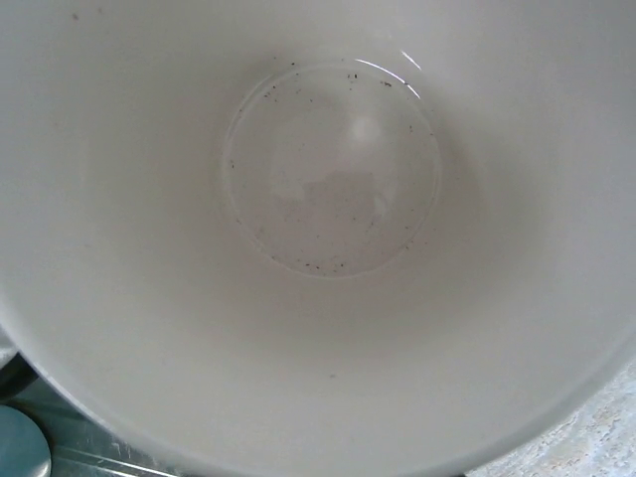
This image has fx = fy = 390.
(1) Quick one: depth of the surface at (620, 409)?
Solution: 0.176 m
(2) How far into the scene is the surface at (132, 454), counting from the camera?
Solution: 0.192 m
(3) Let me know the depth of the surface at (66, 434).
Solution: 0.195 m
(4) How much distance separates the camera from the surface at (570, 435)?
Solution: 0.178 m
(5) How far is the surface at (574, 447) from where the picture was taken?
Solution: 0.178 m
(6) The surface at (594, 451) — depth?
Solution: 0.178 m
(7) What's the distance from my viewpoint to the surface at (47, 458)?
Solution: 0.192 m
